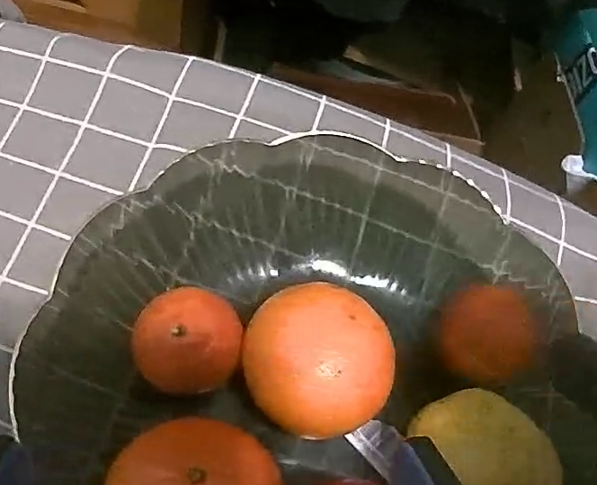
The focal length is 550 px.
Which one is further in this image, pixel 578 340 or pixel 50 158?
pixel 50 158

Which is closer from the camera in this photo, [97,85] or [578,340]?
[578,340]

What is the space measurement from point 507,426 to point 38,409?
0.592ft

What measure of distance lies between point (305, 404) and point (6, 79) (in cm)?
24.8

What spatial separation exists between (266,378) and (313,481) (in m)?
0.058

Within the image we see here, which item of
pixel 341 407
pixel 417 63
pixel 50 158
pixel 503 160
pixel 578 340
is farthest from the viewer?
pixel 417 63

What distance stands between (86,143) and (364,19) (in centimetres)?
31.4

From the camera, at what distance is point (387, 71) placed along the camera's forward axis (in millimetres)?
785

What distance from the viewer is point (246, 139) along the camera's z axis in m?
0.292

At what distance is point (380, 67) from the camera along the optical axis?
2.578 ft

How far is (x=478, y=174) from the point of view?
32.0cm

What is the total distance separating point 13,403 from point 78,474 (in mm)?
39

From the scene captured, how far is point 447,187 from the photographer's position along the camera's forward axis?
0.270 meters

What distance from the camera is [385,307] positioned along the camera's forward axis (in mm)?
273

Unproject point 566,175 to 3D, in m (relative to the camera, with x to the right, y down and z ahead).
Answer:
(0.258, -0.067, 0.482)

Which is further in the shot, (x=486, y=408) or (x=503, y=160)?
(x=503, y=160)

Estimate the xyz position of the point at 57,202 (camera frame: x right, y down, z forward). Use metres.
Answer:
(-0.122, -0.022, 0.263)

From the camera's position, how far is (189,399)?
0.739ft

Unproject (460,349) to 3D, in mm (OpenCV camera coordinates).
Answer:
(71, 44, 228)

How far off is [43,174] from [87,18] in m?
0.549

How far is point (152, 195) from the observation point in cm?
26.6

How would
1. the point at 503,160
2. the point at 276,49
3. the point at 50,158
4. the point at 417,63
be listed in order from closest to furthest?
the point at 50,158, the point at 503,160, the point at 276,49, the point at 417,63

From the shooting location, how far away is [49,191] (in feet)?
0.870
